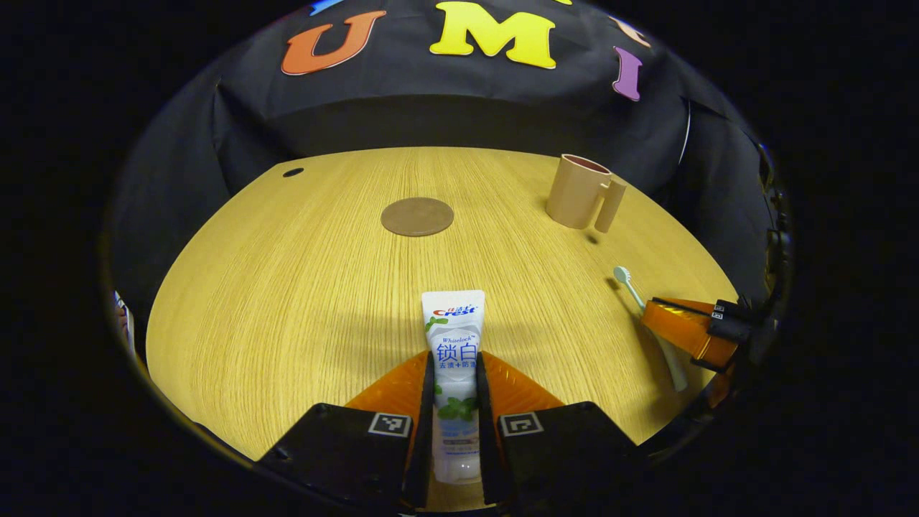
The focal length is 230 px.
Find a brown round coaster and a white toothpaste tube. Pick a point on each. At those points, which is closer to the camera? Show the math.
Brown round coaster: at (416, 216), depth ~ 28.4 cm
White toothpaste tube: at (454, 307), depth ~ 12.9 cm
Depths: 12.9 < 28.4
Answer: white toothpaste tube
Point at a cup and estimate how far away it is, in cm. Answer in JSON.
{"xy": [585, 185], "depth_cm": 24.3}
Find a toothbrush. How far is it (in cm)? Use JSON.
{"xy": [620, 271], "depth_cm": 21.4}
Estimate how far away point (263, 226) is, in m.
0.243
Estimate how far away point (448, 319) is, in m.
0.127
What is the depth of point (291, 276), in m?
0.190
